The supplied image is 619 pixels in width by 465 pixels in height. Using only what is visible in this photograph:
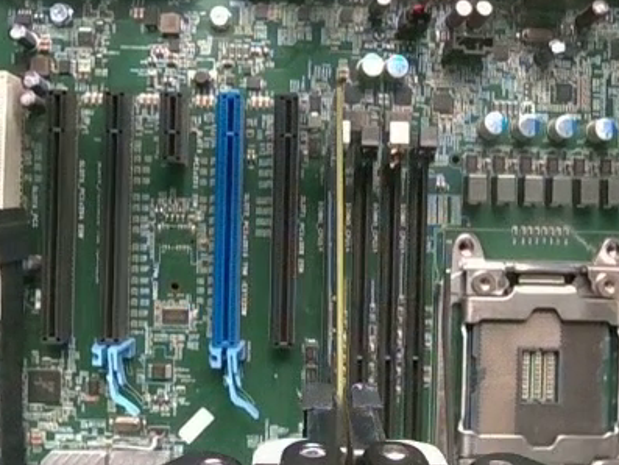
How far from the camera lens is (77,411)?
8.88 inches

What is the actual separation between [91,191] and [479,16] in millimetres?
155

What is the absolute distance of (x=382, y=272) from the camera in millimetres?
227

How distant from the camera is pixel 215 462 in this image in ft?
0.339

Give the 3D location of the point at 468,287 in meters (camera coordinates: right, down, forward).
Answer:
(0.058, 0.020, 0.226)

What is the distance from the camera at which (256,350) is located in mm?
228

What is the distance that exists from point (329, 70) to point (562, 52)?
3.29 inches

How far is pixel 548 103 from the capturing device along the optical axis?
0.755 feet

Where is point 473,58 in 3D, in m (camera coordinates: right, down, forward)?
(0.060, -0.064, 0.223)

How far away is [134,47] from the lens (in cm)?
22.3

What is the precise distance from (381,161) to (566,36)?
8.6cm

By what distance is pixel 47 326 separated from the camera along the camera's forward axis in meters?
0.215

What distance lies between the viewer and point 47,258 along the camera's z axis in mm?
215

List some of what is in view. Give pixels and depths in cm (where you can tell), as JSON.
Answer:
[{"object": "ram", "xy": [342, 269]}, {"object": "empty processor socket", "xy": [537, 353], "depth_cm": 23.0}, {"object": "motherboard", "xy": [180, 253], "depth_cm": 22.6}]

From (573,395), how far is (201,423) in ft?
0.452
